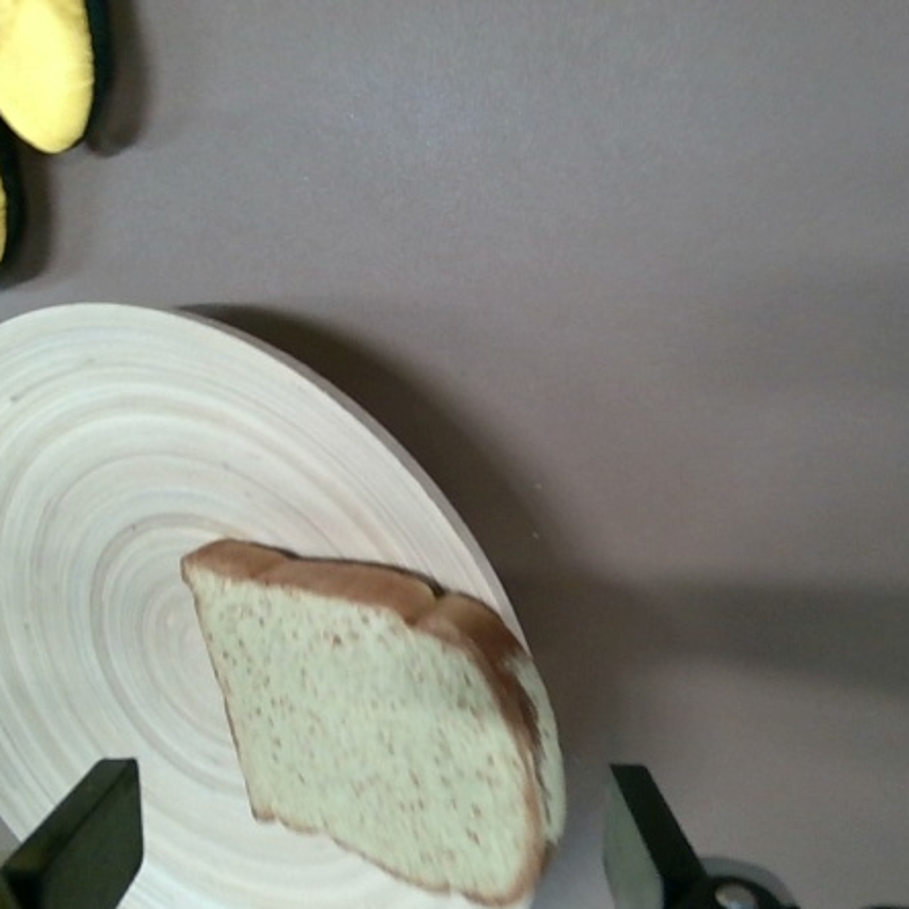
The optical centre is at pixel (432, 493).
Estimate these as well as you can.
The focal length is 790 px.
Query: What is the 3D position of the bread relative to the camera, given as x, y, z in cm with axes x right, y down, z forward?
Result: (-1.2, 7.1, 24.8)
